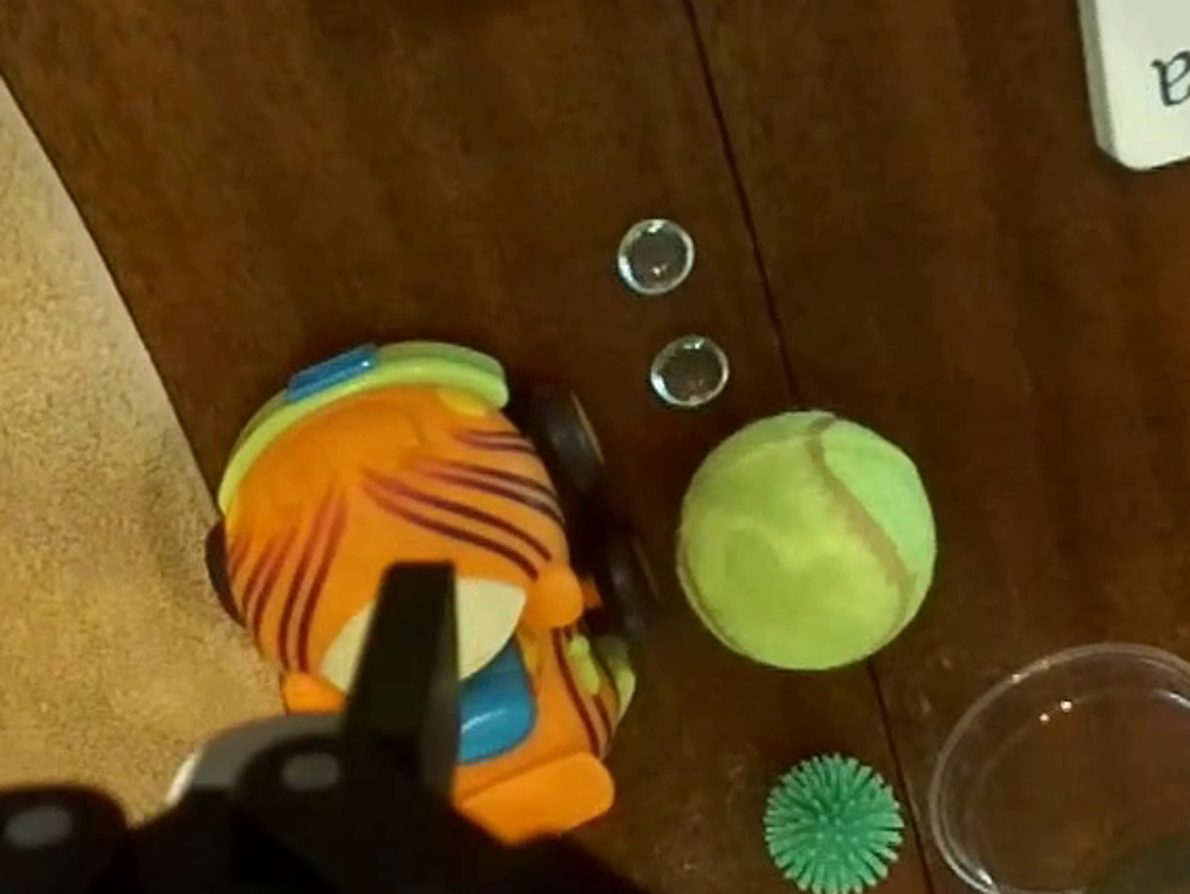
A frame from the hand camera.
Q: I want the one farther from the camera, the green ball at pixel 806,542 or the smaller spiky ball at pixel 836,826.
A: smaller spiky ball
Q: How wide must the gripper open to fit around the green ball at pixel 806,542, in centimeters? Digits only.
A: 6.1
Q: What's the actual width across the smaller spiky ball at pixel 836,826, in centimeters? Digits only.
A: 3.8
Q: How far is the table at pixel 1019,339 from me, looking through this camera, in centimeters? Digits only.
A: 40.1
